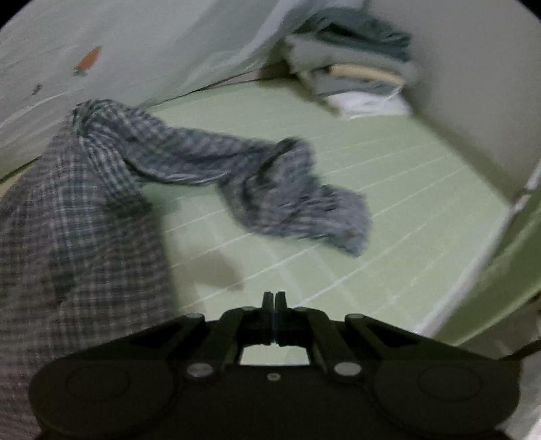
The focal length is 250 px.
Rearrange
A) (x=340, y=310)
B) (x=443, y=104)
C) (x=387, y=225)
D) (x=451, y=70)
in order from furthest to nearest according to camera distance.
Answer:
(x=443, y=104)
(x=451, y=70)
(x=387, y=225)
(x=340, y=310)

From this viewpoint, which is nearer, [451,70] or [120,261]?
[120,261]

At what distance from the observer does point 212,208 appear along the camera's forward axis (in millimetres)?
282

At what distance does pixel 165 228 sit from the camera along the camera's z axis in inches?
10.10

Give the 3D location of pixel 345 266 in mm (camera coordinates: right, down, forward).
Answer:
(70, 29, 242)

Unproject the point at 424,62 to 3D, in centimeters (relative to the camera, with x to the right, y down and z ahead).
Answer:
(41.2, -48.1, 48.1)

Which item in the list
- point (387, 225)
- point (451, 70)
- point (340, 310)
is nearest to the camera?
point (340, 310)

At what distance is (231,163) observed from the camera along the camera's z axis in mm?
299

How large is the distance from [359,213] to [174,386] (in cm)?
26.5

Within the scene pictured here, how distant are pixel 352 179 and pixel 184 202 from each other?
226 mm

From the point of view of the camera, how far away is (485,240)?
283 mm

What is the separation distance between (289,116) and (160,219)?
1.108 ft

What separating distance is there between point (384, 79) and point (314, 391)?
2.056 ft

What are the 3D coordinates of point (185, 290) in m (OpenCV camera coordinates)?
(-0.080, 0.048, 0.214)

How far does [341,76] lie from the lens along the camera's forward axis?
47.1 cm

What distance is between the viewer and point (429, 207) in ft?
1.03

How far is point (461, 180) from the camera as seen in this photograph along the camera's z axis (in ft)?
1.25

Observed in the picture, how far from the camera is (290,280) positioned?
9.04 inches

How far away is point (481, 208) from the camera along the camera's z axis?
333mm

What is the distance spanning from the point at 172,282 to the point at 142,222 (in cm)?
8.9

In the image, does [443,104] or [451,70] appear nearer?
[451,70]

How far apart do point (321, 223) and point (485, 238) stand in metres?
0.27
